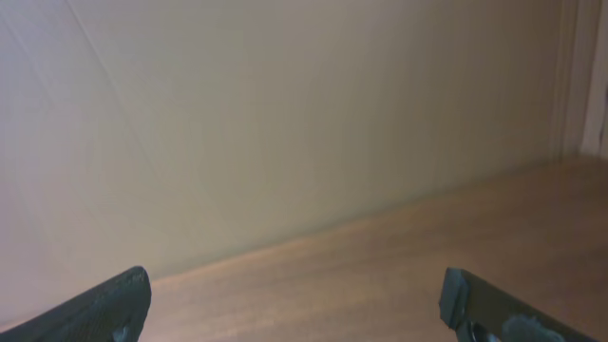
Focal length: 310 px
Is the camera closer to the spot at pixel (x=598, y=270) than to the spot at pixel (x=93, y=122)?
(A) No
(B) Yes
B
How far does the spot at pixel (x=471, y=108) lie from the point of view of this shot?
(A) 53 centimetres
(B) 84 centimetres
A
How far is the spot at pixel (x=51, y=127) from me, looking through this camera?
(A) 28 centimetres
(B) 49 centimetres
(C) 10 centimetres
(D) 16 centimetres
B
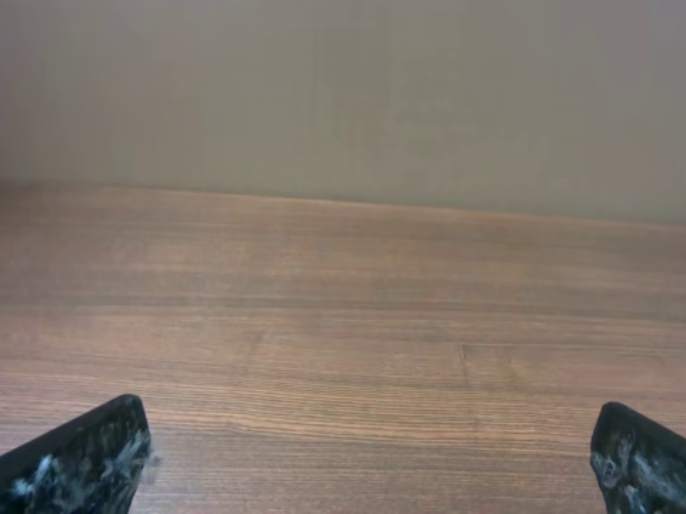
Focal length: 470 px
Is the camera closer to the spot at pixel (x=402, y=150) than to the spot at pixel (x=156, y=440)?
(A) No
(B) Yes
A
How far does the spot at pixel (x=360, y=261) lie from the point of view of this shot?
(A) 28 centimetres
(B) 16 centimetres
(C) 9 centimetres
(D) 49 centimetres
D
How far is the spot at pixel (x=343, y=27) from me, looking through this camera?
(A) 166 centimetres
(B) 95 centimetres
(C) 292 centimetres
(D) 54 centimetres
D
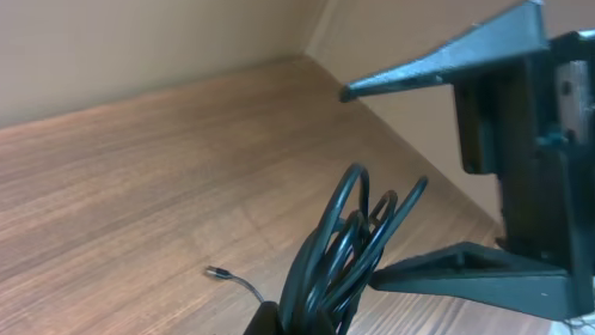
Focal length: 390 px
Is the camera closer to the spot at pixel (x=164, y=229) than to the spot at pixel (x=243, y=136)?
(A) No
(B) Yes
B
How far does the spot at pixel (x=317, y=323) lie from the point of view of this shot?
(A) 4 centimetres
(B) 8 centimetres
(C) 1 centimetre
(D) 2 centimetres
B
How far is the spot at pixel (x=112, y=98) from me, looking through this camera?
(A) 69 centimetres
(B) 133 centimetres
A
